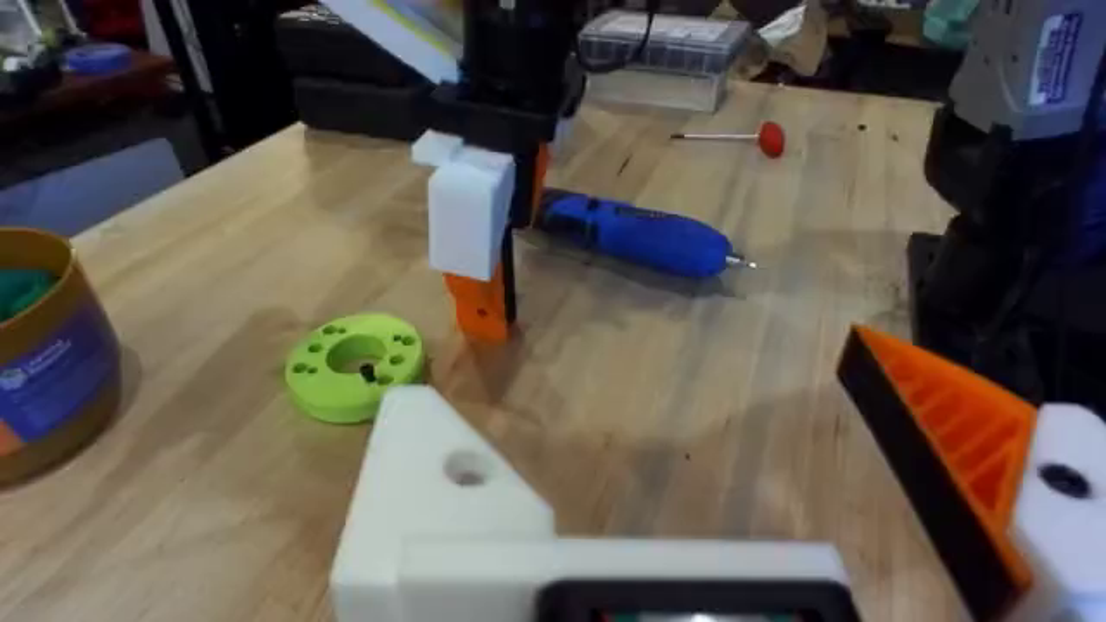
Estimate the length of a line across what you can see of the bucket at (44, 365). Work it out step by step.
Real span: about 13.1 cm
Edge pixels: (61, 237), (61, 462)
Apparent span = 462 - 237 = 225 px
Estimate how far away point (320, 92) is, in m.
0.724
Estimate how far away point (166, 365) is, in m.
0.428
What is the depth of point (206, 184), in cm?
64.6
